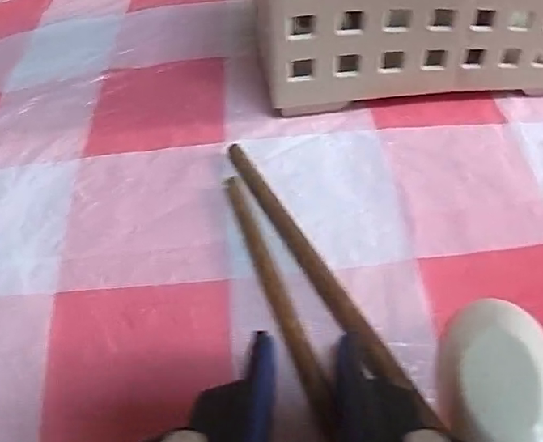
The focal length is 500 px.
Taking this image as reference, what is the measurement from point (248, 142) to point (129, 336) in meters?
0.08

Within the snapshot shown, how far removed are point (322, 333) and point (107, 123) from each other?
123 millimetres

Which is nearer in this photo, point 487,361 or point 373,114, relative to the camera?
point 487,361

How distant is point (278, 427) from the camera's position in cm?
12.0

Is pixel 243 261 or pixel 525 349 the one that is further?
pixel 243 261

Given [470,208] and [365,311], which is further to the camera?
[470,208]

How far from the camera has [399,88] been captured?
18.4cm

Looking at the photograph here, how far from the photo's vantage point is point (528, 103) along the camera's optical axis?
19.2 centimetres

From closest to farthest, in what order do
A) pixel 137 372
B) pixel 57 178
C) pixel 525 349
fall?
1. pixel 525 349
2. pixel 137 372
3. pixel 57 178

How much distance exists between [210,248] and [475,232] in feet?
0.28

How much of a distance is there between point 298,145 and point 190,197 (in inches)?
1.71

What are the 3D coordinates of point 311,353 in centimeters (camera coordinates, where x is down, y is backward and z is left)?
(3.6, -13.1, -1.1)

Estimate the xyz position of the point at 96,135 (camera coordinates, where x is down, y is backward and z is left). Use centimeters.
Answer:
(-3.4, -19.0, 7.0)

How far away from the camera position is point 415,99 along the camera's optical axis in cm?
19.3

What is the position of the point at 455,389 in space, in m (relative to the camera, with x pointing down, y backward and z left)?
(0.042, -0.112, -0.045)

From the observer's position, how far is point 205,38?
22.9 centimetres

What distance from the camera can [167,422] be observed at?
0.401 feet

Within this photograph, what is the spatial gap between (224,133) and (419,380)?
0.11 m

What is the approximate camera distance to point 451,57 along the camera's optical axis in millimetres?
173

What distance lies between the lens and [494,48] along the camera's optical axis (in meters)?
0.17

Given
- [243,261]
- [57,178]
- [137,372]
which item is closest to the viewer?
[137,372]

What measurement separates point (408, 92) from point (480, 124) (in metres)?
0.03

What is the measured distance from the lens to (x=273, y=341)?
13.5cm
